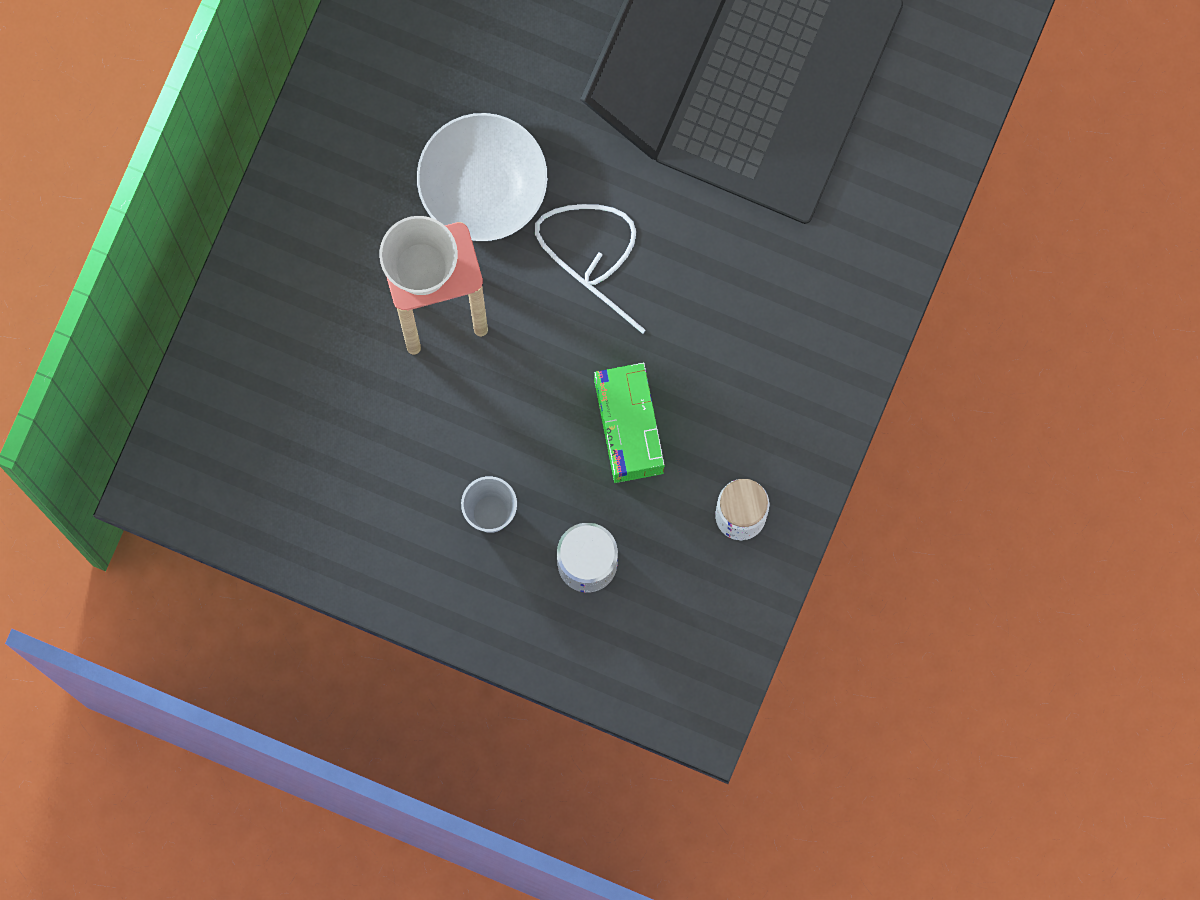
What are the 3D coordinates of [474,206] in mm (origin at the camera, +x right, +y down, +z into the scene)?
(-157, -305, 5596)

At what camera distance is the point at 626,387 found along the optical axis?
5.490m

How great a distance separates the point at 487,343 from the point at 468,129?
269mm

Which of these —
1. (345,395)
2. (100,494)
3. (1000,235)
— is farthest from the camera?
(1000,235)

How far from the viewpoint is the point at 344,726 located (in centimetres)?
623.4

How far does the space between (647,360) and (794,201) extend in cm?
27.2

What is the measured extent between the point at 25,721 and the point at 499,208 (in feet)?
3.782

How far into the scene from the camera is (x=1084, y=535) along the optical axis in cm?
627.4

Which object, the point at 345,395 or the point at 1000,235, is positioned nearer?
the point at 345,395

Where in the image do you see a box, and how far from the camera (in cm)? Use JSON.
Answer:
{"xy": [629, 422], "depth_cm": 548.3}

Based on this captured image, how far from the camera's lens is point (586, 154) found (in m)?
5.610

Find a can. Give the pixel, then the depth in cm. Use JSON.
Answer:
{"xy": [587, 557], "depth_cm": 542.6}

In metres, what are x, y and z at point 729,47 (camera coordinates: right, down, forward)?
(0.163, -0.506, 5.618)

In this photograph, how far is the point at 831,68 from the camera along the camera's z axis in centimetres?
561.4

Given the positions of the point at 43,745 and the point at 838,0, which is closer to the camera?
the point at 838,0

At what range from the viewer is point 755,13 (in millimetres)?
5623

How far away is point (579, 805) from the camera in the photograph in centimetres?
621.8

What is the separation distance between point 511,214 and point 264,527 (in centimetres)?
49.8

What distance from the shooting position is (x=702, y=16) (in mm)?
5594
